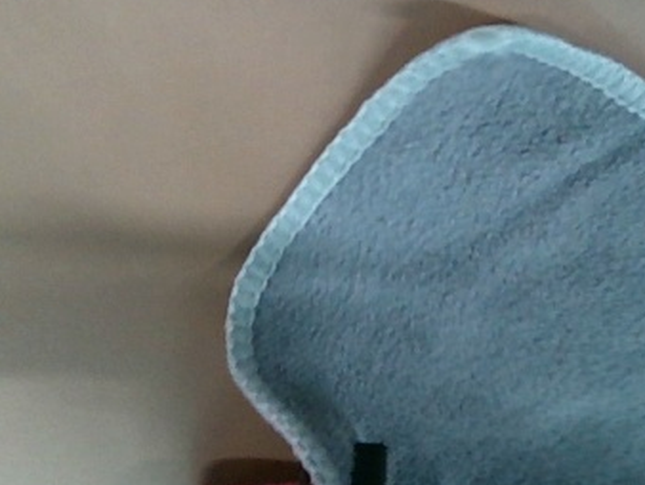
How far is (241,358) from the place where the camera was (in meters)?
0.168

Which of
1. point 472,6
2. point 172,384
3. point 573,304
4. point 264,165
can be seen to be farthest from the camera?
point 172,384

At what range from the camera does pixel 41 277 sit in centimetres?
16.3

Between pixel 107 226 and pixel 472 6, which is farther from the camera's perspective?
pixel 107 226

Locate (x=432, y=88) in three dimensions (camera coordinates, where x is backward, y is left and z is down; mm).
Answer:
(-135, -21, -29)

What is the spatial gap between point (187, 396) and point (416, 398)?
0.057m

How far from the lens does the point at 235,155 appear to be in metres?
0.144

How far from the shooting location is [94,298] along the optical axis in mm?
168

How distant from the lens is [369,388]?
0.178 m

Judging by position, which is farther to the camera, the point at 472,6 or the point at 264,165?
the point at 264,165

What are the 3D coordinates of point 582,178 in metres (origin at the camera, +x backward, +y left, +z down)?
(-0.146, -0.053, -0.013)

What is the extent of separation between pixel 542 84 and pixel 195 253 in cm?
7.9

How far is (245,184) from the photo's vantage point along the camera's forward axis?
0.149 metres

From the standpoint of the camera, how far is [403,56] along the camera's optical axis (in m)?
0.131

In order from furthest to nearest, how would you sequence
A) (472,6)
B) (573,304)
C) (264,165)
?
(573,304) > (264,165) > (472,6)

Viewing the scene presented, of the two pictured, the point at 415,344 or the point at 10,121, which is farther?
the point at 415,344

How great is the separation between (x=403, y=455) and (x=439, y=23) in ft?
0.360

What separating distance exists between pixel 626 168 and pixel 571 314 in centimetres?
3.9

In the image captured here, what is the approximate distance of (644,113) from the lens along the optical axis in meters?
0.137

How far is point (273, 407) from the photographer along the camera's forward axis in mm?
166

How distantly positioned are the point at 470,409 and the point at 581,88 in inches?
3.43

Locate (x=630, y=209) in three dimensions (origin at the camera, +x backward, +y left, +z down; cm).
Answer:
(-15.1, -6.5, -0.7)

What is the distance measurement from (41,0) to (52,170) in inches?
1.34
